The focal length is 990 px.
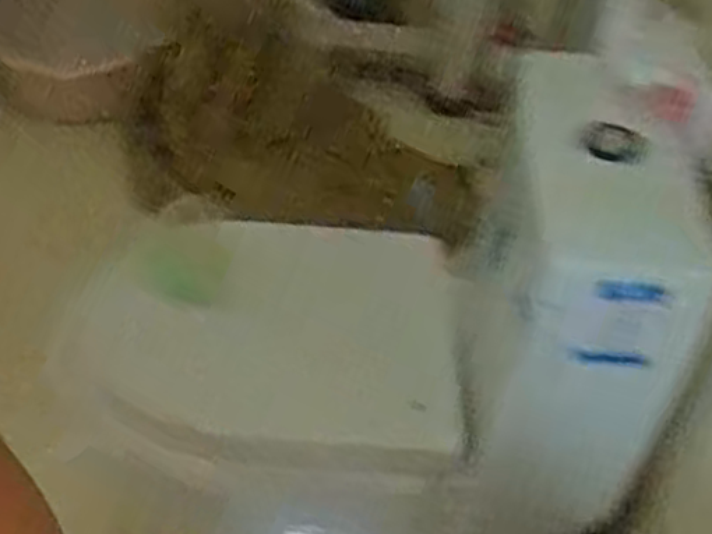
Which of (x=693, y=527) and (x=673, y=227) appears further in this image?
(x=693, y=527)

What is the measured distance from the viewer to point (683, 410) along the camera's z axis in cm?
92.3

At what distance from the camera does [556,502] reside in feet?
3.514

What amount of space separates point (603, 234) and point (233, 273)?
0.464 meters

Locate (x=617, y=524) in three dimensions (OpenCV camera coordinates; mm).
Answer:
(270, 268, 1040)

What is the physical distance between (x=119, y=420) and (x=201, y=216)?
0.317 m

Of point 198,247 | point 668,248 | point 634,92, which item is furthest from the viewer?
point 198,247

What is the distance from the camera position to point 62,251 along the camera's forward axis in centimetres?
104.7

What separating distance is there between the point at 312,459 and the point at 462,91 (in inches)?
18.29

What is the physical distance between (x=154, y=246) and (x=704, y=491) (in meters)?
0.653

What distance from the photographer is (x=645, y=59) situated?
95.0cm

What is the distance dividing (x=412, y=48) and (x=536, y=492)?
591 mm

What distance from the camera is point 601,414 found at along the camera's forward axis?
3.188ft

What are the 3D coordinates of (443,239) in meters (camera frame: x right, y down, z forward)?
(0.098, -0.032, 1.137)

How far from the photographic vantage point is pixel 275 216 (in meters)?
1.227

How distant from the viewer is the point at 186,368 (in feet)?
3.719

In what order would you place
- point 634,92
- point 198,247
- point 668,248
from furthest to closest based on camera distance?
point 198,247 > point 634,92 > point 668,248

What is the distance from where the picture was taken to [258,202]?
1.231 meters

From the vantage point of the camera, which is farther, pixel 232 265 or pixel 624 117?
pixel 232 265

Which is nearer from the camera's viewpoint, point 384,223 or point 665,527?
point 665,527

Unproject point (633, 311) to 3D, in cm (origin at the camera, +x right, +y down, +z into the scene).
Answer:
(22.7, 3.7, 83.0)

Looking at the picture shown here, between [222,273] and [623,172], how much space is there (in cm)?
50.3

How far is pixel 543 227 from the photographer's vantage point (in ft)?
3.244
